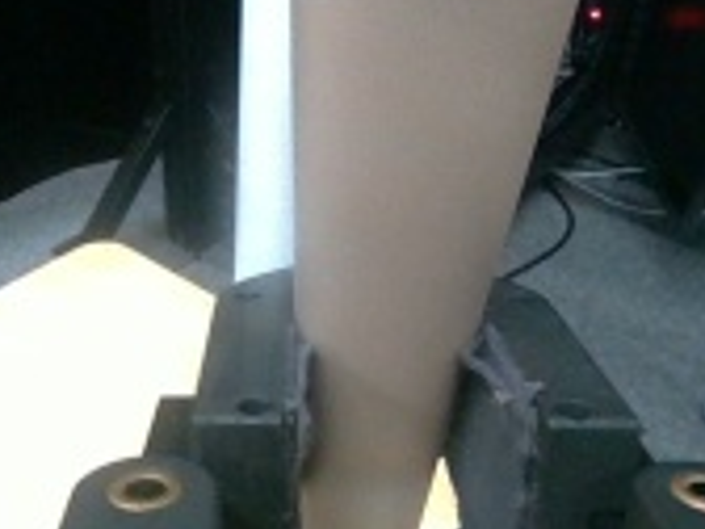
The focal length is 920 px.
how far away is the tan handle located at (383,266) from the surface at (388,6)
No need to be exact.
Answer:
about 2 centimetres
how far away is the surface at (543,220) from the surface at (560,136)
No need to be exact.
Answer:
about 27 centimetres
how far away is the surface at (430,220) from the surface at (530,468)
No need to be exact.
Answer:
about 2 centimetres
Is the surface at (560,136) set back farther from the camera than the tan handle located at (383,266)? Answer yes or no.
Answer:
yes
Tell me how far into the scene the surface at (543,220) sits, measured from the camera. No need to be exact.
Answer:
about 176 centimetres
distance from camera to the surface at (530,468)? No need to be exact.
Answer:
about 8 centimetres
